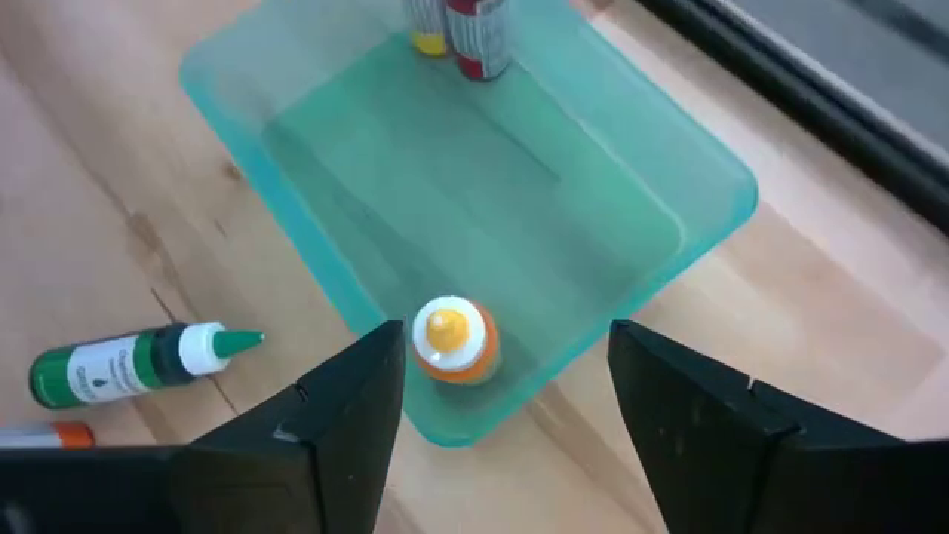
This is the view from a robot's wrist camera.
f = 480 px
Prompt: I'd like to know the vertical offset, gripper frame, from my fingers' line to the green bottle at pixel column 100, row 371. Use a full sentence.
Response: In the wrist view, the vertical jog that puts the tool tip in line with the green bottle at pixel column 100, row 371 is 3 inches down.

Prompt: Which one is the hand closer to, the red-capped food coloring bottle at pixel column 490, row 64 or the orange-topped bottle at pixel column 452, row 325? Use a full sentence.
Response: Between the red-capped food coloring bottle at pixel column 490, row 64 and the orange-topped bottle at pixel column 452, row 325, the closer to the fingers is the orange-topped bottle.

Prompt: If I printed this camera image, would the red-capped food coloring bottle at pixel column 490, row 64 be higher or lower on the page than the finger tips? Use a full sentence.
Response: In the camera image, the red-capped food coloring bottle at pixel column 490, row 64 appears higher than the finger tips.

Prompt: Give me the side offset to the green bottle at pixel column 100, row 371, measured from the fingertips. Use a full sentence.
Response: The arm's lateral step to align the jaws with the green bottle at pixel column 100, row 371 is 8 inches left.

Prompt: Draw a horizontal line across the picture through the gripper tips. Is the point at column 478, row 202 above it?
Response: Yes.

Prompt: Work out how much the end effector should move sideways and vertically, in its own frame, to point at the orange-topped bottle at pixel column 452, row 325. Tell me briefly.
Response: You'd move 1 inch left and 1 inch down.

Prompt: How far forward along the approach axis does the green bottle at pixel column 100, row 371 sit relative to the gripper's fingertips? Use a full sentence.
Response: In the gripper's forward direction, the gap from the tips to the green bottle at pixel column 100, row 371 measures 5 inches.

